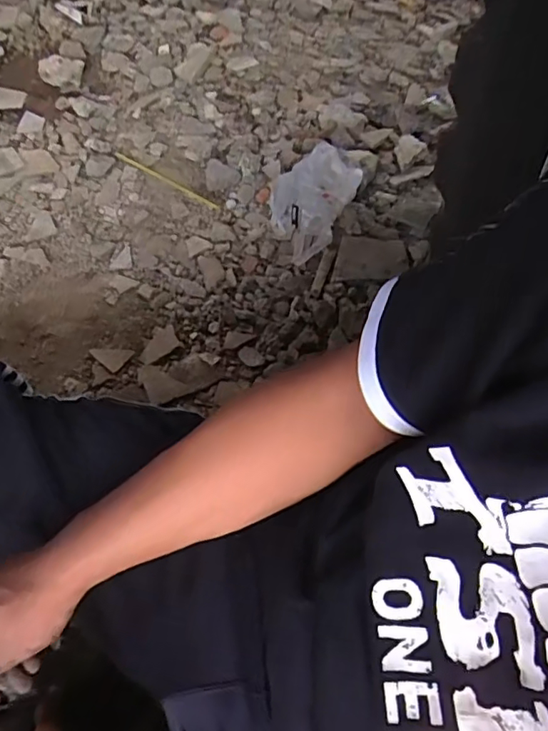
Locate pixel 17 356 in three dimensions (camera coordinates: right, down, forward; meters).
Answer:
(-0.363, -0.013, 0.794)

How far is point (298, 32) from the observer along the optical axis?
45.30 inches

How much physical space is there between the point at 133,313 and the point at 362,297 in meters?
0.34

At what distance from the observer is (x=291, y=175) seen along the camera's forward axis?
2.698 feet

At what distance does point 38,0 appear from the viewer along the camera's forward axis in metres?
1.19

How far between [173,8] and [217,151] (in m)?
0.42

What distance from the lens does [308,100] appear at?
41.93 inches

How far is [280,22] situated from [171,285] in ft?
2.29

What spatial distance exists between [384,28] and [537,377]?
121.9cm

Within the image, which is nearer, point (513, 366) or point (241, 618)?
point (513, 366)

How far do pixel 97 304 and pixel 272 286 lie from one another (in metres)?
0.26

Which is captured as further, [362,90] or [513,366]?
[362,90]

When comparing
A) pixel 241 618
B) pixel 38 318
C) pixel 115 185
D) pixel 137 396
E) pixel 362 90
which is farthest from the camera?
pixel 362 90

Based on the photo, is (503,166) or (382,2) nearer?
(503,166)

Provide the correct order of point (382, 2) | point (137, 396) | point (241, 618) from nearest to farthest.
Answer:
point (241, 618) < point (137, 396) < point (382, 2)

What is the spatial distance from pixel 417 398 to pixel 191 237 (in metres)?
0.69

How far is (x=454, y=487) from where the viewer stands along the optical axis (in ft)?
0.88

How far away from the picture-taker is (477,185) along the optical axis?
0.63 meters

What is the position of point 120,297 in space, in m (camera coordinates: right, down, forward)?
(-0.231, -0.103, 0.843)

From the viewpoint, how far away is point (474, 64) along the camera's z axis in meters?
0.51

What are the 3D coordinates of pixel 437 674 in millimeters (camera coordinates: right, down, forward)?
(85, 160, 291)

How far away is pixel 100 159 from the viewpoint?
38.83 inches

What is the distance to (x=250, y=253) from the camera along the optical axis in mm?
879
